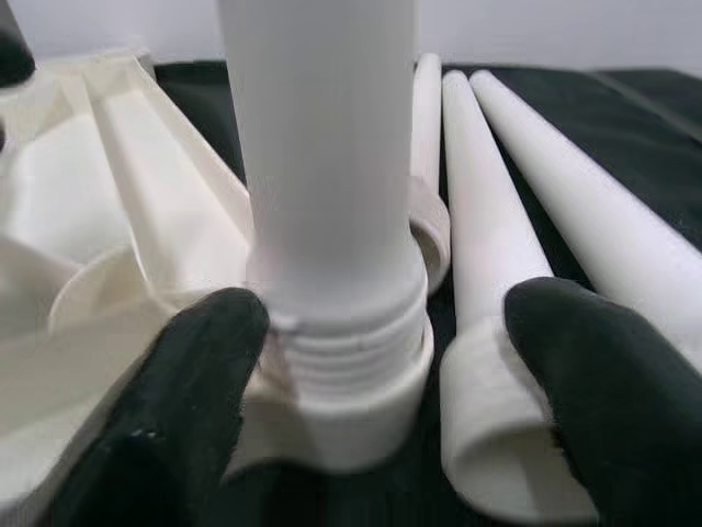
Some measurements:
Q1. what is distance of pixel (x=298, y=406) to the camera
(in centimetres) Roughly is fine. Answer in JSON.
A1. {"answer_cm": 10}

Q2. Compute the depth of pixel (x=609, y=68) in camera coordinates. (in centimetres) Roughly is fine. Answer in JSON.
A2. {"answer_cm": 48}

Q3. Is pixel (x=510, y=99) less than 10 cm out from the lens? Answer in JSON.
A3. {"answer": false}

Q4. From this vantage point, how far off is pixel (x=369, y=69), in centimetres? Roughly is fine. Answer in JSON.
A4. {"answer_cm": 7}

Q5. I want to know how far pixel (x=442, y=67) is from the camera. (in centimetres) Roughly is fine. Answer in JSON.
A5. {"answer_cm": 49}

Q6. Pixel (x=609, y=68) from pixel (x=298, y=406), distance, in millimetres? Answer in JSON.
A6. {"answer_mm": 541}

